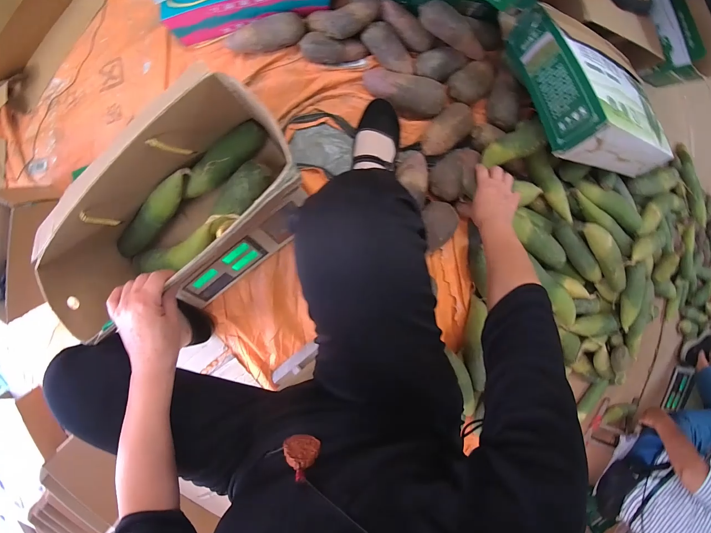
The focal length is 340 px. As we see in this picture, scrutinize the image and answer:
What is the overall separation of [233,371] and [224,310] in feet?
0.504

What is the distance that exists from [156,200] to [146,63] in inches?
16.49

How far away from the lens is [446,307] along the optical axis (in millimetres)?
743

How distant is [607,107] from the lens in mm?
382

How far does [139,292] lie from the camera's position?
30.5 cm

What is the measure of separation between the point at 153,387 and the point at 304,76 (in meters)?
0.635

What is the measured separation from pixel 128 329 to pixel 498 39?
85.4 cm

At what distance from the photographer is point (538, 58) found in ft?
1.518

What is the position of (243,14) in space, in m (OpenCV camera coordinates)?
(-0.211, -0.519, 0.527)

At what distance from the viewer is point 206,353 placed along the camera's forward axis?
723 millimetres

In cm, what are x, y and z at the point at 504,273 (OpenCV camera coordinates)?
(18.4, 0.9, 39.0)

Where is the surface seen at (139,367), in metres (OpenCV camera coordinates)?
(-0.227, 0.109, 0.297)

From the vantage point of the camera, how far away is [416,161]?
2.095ft

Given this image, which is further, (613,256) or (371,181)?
(613,256)

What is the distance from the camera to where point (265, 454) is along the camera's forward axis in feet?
1.099

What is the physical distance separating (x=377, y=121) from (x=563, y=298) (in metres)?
0.526

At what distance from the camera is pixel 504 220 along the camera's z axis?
1.543ft

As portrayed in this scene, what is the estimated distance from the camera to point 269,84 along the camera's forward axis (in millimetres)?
618

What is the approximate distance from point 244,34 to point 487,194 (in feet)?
1.818
